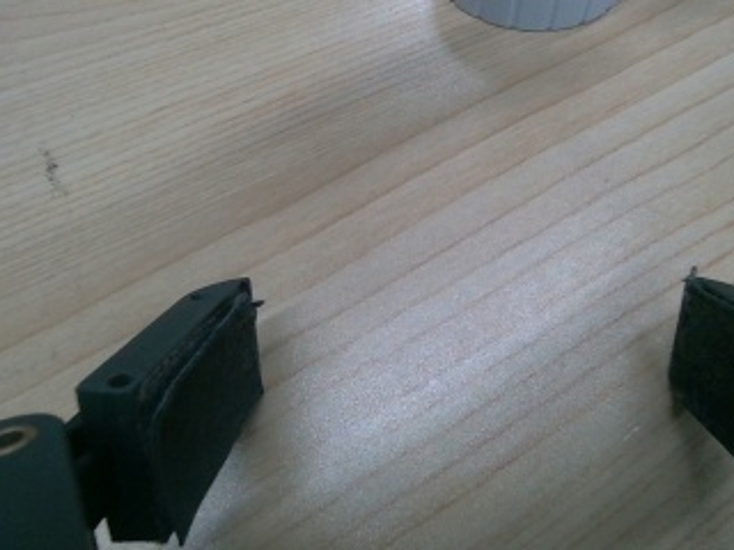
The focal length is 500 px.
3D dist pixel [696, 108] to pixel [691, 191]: 1.0 in
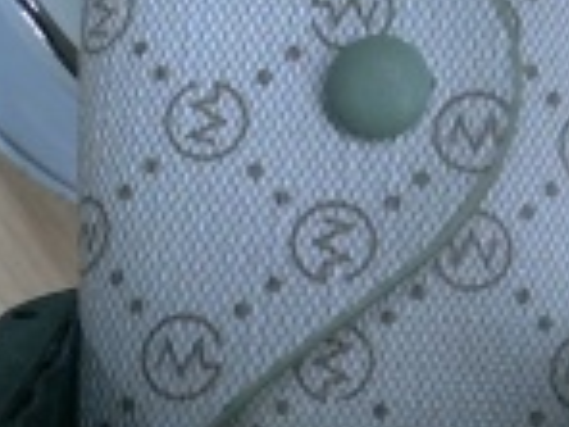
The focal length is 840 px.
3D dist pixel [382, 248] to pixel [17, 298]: 5.6 in
